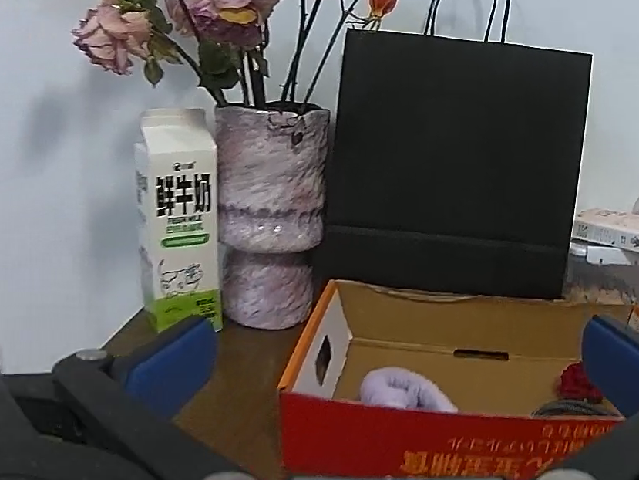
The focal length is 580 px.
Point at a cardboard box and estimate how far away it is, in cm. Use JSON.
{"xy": [499, 354], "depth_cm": 60.0}
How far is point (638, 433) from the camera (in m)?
0.070
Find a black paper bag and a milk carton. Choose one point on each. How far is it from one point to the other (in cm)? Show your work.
Black paper bag: at (451, 176), depth ~ 58.7 cm
Milk carton: at (177, 159), depth ~ 53.8 cm
Difference in the image plane ~ 27.1 cm
Depth difference = 58.7 - 53.8 = 4.9 cm
Distance = sqrt(difference in the image plane**2 + depth difference**2) = sqrt(27.1**2 + 4.9**2) = 27.5 cm
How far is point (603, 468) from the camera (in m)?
0.063
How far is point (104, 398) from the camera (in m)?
0.077
